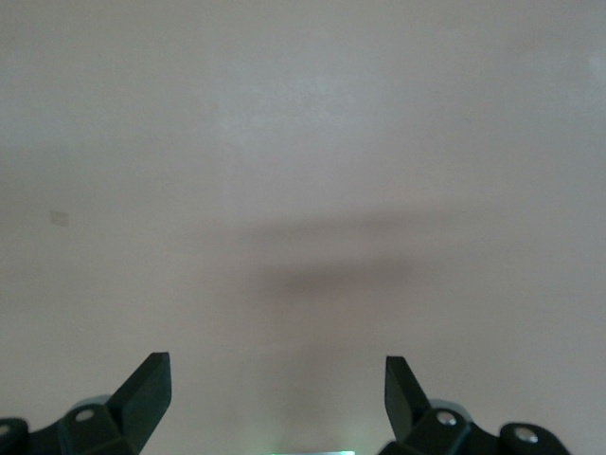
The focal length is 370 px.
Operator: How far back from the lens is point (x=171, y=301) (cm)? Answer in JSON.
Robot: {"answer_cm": 61}
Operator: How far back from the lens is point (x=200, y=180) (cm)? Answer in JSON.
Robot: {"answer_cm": 57}
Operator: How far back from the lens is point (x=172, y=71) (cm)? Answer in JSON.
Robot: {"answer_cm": 54}
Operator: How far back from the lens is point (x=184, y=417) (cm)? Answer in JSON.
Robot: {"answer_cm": 65}
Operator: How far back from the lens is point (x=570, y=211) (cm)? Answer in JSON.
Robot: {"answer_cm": 57}
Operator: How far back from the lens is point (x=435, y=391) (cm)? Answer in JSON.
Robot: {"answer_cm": 63}
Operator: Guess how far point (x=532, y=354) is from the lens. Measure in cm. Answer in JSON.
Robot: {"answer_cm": 61}
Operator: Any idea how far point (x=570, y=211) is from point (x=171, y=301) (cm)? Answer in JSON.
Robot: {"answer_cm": 65}
